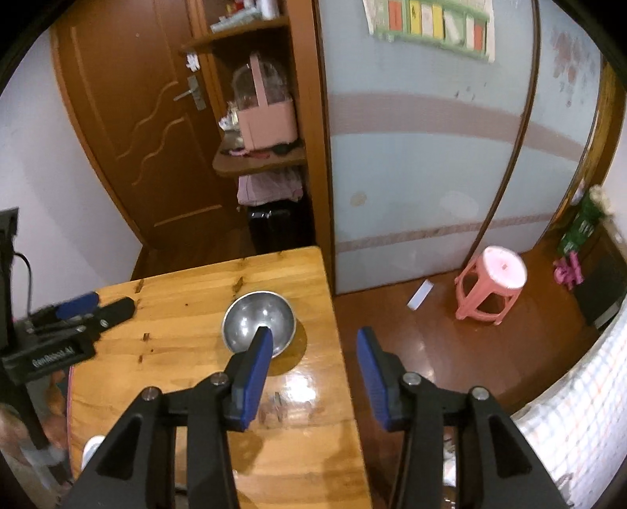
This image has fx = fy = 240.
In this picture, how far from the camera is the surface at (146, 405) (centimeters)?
5.3cm
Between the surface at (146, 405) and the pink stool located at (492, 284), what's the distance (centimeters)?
110.8cm
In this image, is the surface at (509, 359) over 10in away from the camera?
yes
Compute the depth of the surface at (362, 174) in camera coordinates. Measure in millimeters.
678mm
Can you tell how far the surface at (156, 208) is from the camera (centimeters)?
131.4cm
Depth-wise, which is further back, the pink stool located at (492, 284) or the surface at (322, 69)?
the pink stool located at (492, 284)
